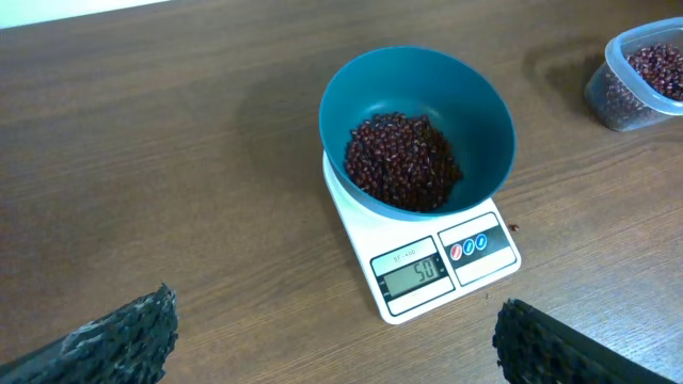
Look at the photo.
From the camera, how far is the surface at [403, 274]? Round it. Reply in plain English.
In this image, the depth of the surface at [403, 274] is roughly 13 in.
Depth to the surface at [574, 218], please. Round it. Reply in plain English.
The surface at [574, 218] is at a depth of 15 in.
Say the depth of the surface at [267, 51]. Round it. Reply in plain English.
Seen from the camera, the surface at [267, 51] lies at a depth of 18 in.
The surface at [528, 161] is how far from the camera? Round it. Reply in plain English.
In this image, the depth of the surface at [528, 161] is roughly 16 in.
Give me the range from the camera to the surface at [287, 60]. Round it. Reply in plain English.
The distance from the camera to the surface at [287, 60] is 17 in.
Let me know the depth of the surface at [622, 210]. Round it. Reply in plain English.
The surface at [622, 210] appears at a camera distance of 16 in.
How far is the surface at [510, 222] from where the picture was taken? Round it. Reply in plain English.
Relative to the camera, the surface at [510, 222] sits at a depth of 15 in.
